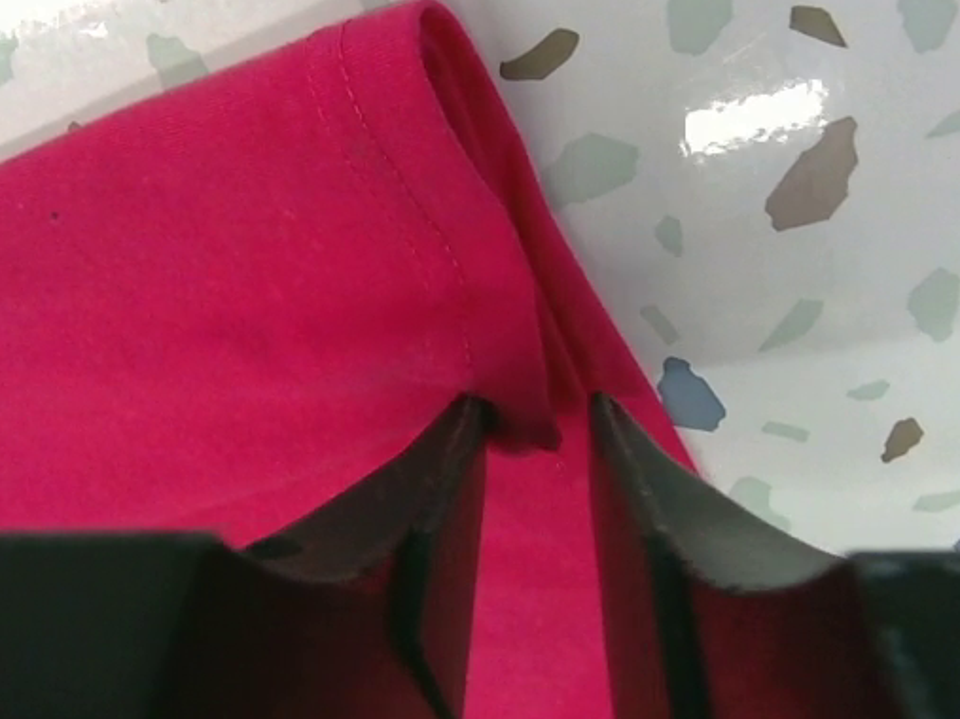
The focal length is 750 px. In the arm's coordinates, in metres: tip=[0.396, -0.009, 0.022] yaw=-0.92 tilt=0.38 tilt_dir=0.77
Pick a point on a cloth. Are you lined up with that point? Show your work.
Cloth: at (199, 309)
Going straight down, the gripper lands at: (534, 408)
Error right in the image ≈ -0.067 m
Error up in the image ≈ 0.018 m
Image right, in the arm's axes = (cos(yaw), sin(yaw)) = (cos(-0.92), sin(-0.92)) = (0.606, -0.796)
Image up, in the arm's axes = (-sin(yaw), cos(yaw)) = (0.796, 0.606)
Move = error right × image right + error up × image up = -0.067 × (0.606, -0.796) + 0.018 × (0.796, 0.606) = (-0.026, 0.064) m
New position = tip + move = (0.396, -0.009) + (-0.026, 0.064) = (0.370, 0.055) m
Length of the move = √((-0.026)² + 0.064²) = 0.069 m
Lined up (within 0.02 m)? 0.069 ≥ 0.02, so no
